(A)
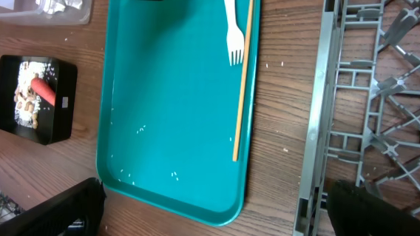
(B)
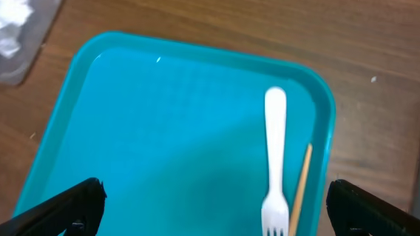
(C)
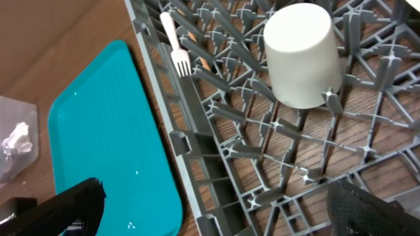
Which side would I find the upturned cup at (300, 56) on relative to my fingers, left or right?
Right

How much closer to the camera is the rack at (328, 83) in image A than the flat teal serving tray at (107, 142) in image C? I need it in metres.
0.258 meters

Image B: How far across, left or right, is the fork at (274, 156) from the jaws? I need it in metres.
Right 0.057 meters

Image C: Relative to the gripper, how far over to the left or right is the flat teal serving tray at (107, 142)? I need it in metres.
Left 0.216 meters

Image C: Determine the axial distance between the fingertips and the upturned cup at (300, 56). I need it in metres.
0.128 meters

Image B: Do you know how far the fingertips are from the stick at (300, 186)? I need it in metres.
0.160 meters

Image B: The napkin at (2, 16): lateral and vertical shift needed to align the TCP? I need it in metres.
Left 0.272 meters; up 0.047 meters

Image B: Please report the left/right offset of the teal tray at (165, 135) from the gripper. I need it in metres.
Left 0.055 meters

